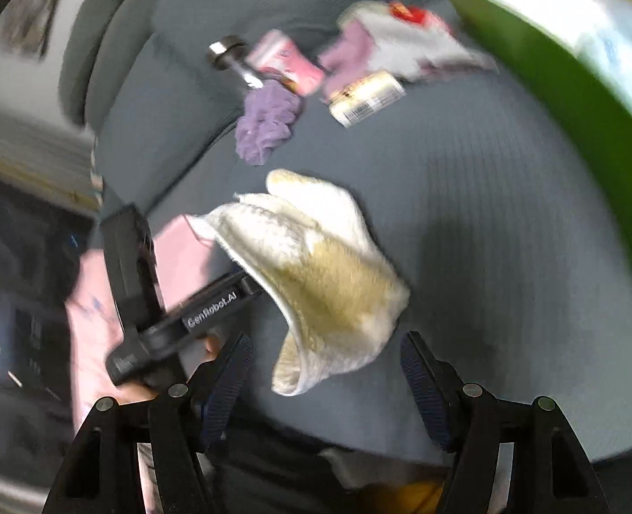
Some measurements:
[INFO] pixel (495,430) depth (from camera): 4.8 centimetres.
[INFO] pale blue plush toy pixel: Can't see any pale blue plush toy.
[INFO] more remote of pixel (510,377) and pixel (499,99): Pixel (499,99).
